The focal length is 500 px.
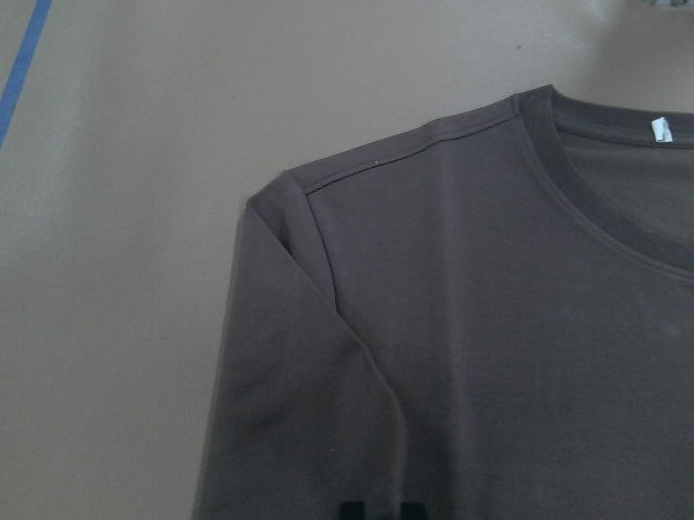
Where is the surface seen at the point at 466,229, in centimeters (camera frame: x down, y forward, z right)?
(-1.7, 25.5, 6.0)

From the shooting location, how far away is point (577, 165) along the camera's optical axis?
27.1cm

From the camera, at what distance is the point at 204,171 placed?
10.36 inches

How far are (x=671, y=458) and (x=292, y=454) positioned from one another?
164mm

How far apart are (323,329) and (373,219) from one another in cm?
6.2

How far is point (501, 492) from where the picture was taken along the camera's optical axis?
0.21m

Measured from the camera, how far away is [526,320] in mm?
239

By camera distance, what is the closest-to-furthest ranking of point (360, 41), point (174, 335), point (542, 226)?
point (174, 335) < point (542, 226) < point (360, 41)

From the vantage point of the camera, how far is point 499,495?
0.21 m

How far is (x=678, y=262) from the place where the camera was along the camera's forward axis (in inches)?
9.95

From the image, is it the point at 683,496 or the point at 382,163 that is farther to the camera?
the point at 382,163

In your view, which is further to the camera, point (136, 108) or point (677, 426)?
point (136, 108)

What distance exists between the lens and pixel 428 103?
0.28 meters

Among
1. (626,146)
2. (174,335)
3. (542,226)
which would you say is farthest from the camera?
(626,146)

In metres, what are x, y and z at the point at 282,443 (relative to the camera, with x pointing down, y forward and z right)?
(0.077, 0.214, -0.028)

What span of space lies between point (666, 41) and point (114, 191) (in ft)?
1.09

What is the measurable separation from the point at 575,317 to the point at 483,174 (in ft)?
0.28

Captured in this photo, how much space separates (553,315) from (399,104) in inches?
5.53

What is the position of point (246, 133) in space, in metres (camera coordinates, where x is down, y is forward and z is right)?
(-0.070, 0.273, -0.055)

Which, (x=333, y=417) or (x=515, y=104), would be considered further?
(x=515, y=104)

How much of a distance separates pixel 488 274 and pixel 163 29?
23.5cm

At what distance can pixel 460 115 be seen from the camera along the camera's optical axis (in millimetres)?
281

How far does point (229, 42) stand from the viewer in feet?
0.97
